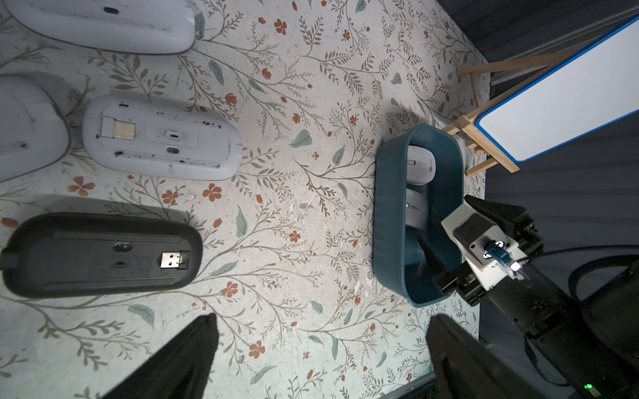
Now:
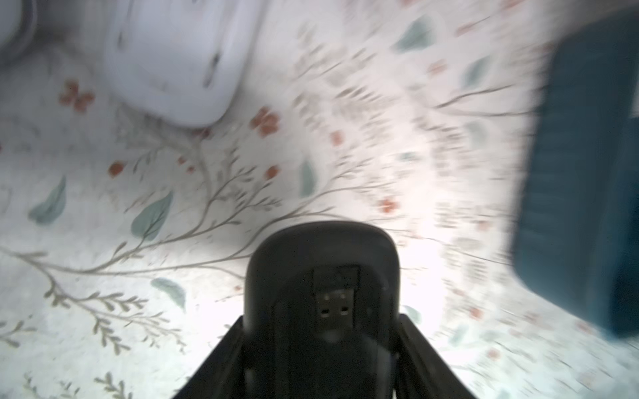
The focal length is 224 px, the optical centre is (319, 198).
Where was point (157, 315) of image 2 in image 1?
[131, 333]
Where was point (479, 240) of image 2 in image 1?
[352, 252]
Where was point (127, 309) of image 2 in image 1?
[107, 332]
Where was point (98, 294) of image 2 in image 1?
[84, 324]
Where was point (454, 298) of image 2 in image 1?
[343, 292]
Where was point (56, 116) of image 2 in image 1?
[65, 199]
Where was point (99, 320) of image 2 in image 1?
[83, 344]
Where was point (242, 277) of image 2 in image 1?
[196, 296]
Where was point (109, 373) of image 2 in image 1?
[87, 388]
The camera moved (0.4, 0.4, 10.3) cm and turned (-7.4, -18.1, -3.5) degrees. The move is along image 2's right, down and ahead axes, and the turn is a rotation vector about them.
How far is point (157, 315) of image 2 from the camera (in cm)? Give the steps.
Same point in image 1: (131, 333)
Lens distortion: small, but non-square pixels can throw off triangulation
Depth ≈ 13.6 cm
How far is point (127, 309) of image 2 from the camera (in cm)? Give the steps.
Same point in image 1: (107, 332)
Lens distortion: small, but non-square pixels can throw off triangulation
Depth ≈ 13.1 cm
